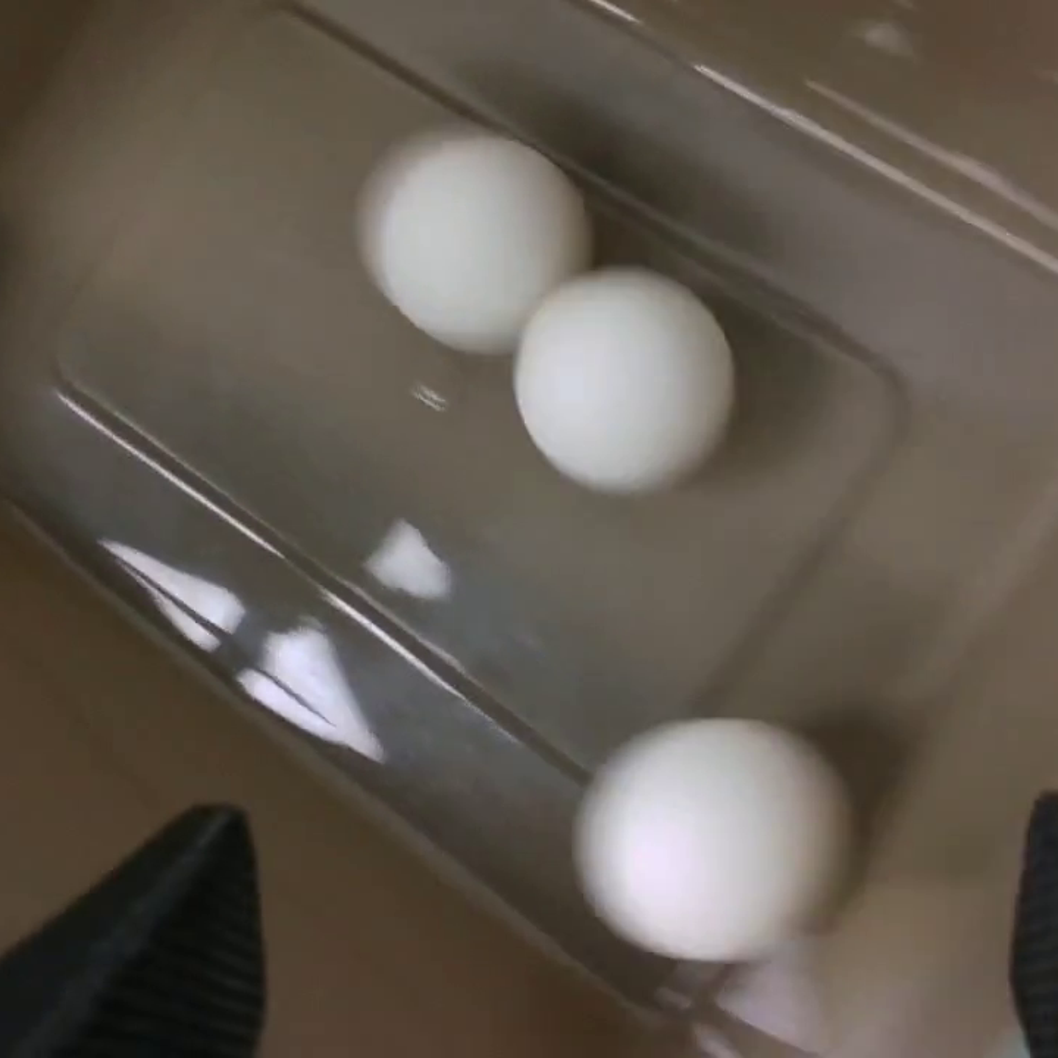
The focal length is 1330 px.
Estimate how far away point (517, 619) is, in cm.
28.1
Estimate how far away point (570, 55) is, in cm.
28.5
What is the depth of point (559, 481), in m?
0.28
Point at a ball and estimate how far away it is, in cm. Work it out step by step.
Position in the image: (713, 835)
Opposite edges: (713, 720), (713, 960)
Span in pixels = 960 - 720 = 240 px
Real span ≈ 4.1 cm
Distance from the camera = focal length * real span / span in pixels = 1330 * 4.1 / 240 = 22.7 cm
